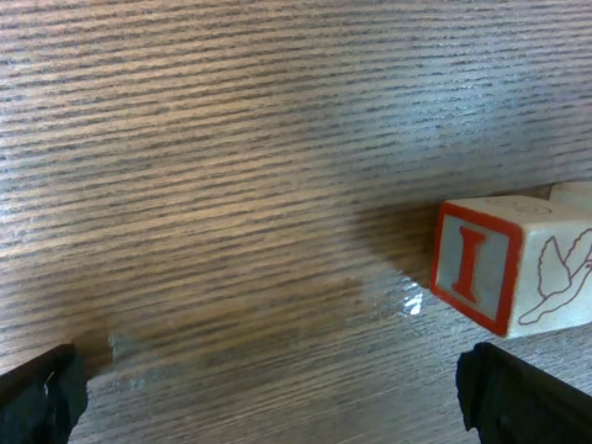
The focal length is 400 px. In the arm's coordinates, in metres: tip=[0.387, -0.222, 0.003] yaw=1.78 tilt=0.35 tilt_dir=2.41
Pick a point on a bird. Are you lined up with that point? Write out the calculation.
Bird: pixel (565, 271)
Where the gripper would land: (257, 331)
Offset right in the image: about 0.070 m
Offset up in the image: about 0.021 m
Image right, in the arm's axes = (cos(yaw), sin(yaw)) = (cos(1.78), sin(1.78)) = (-0.208, 0.978)
Image up, in the arm's axes = (-sin(yaw), cos(yaw)) = (-0.978, -0.208)
Move = offset right * image right + offset up * image up = 0.070 * (-0.208, 0.978) + 0.021 * (-0.978, -0.208) = (-0.035, 0.064) m
Goal = tip + move = (0.387, -0.222) + (-0.035, 0.064) = (0.352, -0.158) m
Length of the move = sqrt((-0.035)^2 + 0.064^2) = 0.073 m
Lined up (within 0.02 m)? 0.073 >= 0.02, so no
